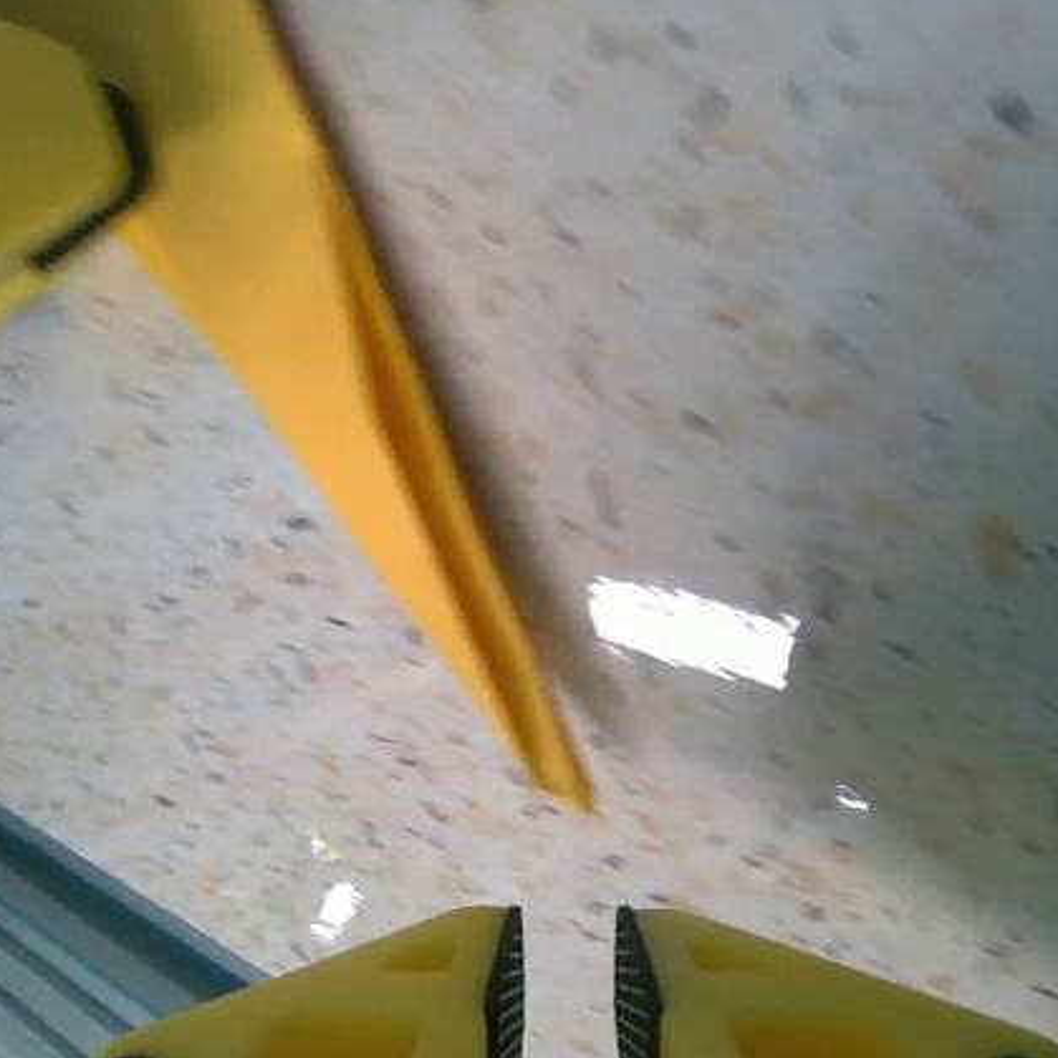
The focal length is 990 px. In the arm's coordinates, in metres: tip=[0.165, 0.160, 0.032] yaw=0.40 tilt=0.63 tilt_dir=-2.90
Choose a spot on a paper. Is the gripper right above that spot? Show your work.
Paper: at (354, 400)
Where the gripper would land: (713, 813)
Offset right in the picture ≈ -0.049 m
Offset up in the picture ≈ 0.044 m
Picture right, in the arm's axes = (cos(yaw), sin(yaw)) = (cos(0.40), sin(0.40)) = (0.921, 0.389)
Picture up, in the arm's axes = (-sin(yaw), cos(yaw)) = (-0.389, 0.921)
Move = offset right × picture right + offset up × picture up = -0.049 × (0.921, 0.389) + 0.044 × (-0.389, 0.921) = (-0.062, 0.021) m
New position = tip + move = (0.165, 0.160) + (-0.062, 0.021) = (0.103, 0.181) m
Distance to move = √((-0.062)² + 0.021²) = 0.065 m
Lined up (within 0.02 m)? 0.065 ≥ 0.02, so no
